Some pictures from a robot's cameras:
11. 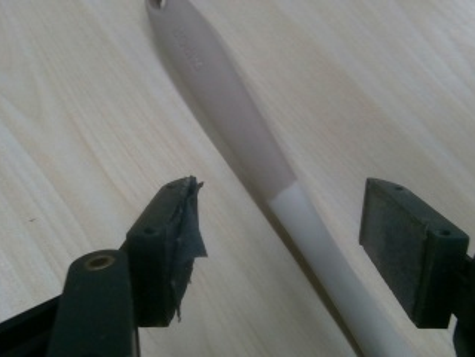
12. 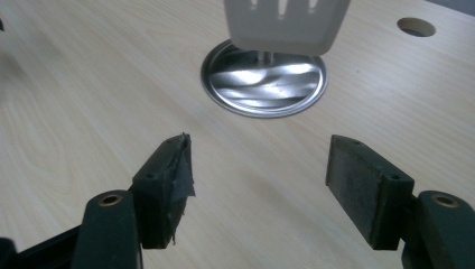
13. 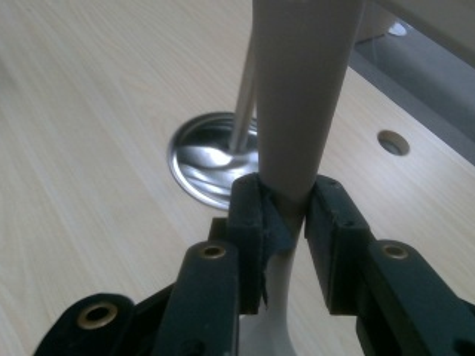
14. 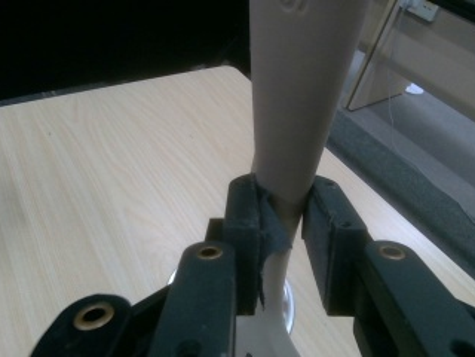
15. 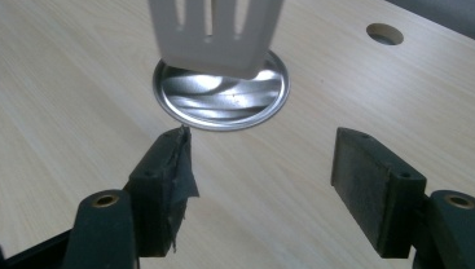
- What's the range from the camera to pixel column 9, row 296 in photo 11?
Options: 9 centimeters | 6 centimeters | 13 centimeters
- 13 centimeters
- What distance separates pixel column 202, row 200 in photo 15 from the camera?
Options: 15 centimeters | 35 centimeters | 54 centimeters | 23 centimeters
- 23 centimeters
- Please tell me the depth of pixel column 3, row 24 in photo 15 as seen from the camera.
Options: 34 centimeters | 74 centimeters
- 34 centimeters
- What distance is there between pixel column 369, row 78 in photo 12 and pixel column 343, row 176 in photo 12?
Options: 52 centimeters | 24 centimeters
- 24 centimeters
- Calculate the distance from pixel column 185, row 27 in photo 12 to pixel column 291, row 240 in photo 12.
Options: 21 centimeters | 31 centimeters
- 31 centimeters
